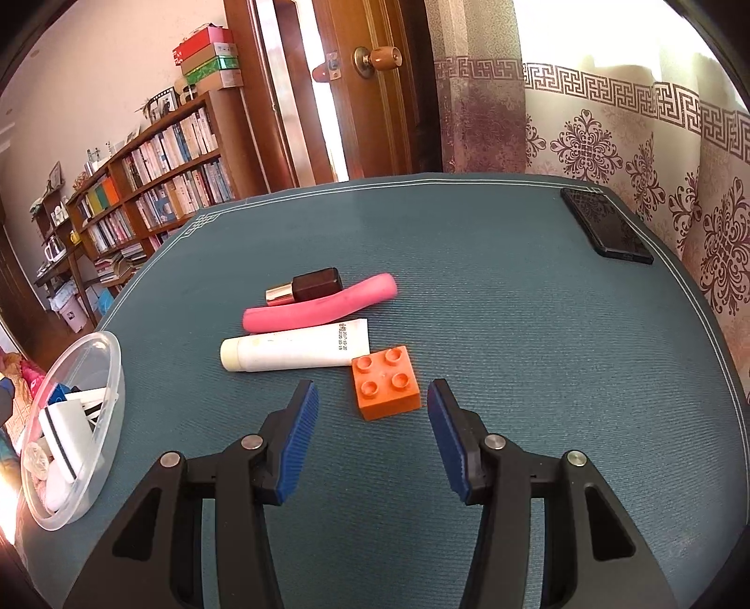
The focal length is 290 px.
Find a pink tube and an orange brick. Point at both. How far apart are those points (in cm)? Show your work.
Pink tube: at (318, 311), depth ≈ 18.1 cm
Orange brick: at (386, 388), depth ≈ 13.8 cm
Difference in the image plane ≈ 5.5 cm
Depth difference = 18.1 - 13.8 = 4.3 cm
Straight-line distance = sqrt(difference in the image plane^2 + depth difference^2) = sqrt(5.5^2 + 4.3^2) = 7.0 cm
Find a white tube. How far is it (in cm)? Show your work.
Position in the image: (334, 343)
Edges: (292, 330), (298, 368)
Span in the image = sqrt((298 - 292)^2 + (368 - 330)^2) = 38 px
Real span ≈ 2.4 cm
Distance from the camera = focal length * real span / span in the image = 290 * 2.4 / 38 = 18.3 cm
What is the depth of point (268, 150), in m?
1.079
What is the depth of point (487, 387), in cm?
14.5
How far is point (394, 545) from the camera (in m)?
0.096
